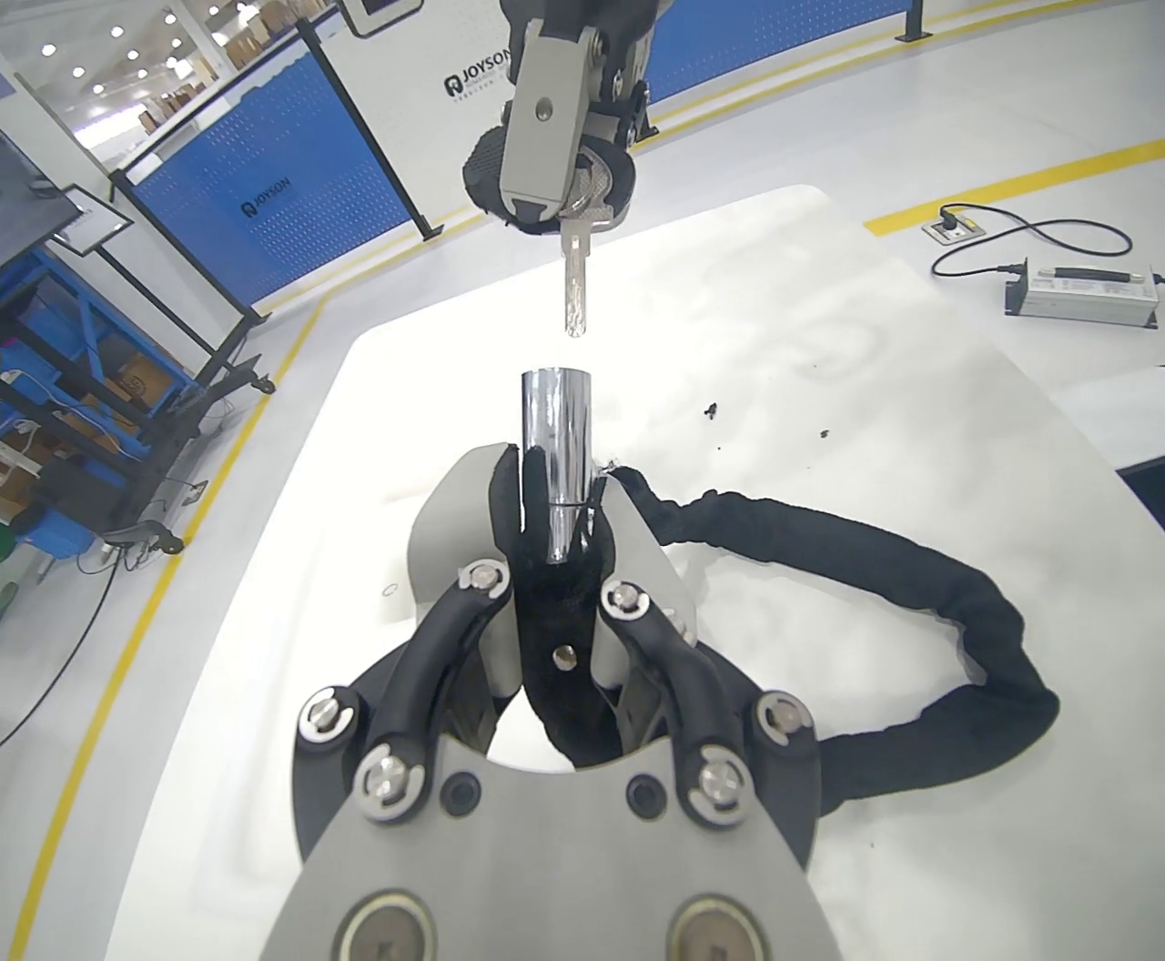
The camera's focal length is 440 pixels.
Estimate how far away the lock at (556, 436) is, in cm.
12.0
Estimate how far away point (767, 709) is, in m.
0.072
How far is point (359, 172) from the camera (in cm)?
249.2
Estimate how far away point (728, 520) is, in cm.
23.7
